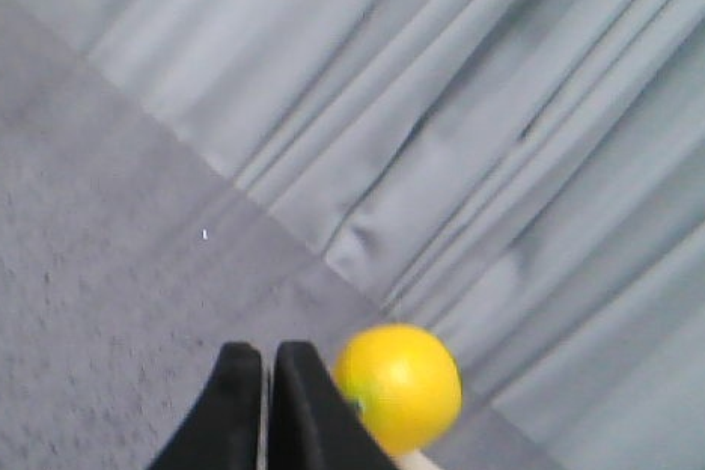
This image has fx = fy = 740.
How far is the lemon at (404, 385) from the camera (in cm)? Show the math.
Real size ≈ 6.4 cm
Endpoints: (365, 330), (439, 435)
Apparent size = √((439 - 365)² + (435 - 330)²) = 128 px
Distance from the camera = focal length × real size / apparent size = 740 × 6.4 / 128 = 37.0 cm
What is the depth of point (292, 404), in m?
0.09
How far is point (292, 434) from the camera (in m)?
0.09
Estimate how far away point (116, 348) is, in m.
0.33
